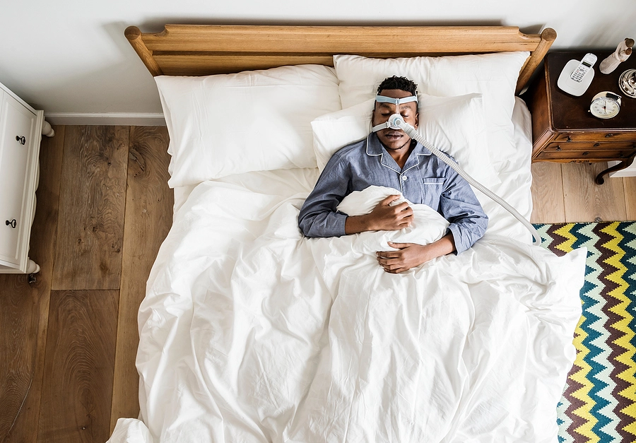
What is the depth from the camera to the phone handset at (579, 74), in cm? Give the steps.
Edge pixels: (590, 52), (570, 94)
Physical size parallel to the image plane ≈ 17.2 cm
Size in the image = √((590 - 570)² + (94 - 52)²) = 47 px
Focal length ≈ 440 px
Distance = focal length × physical size / size in the image = 440 × 17.2 / 47 = 161.0 cm
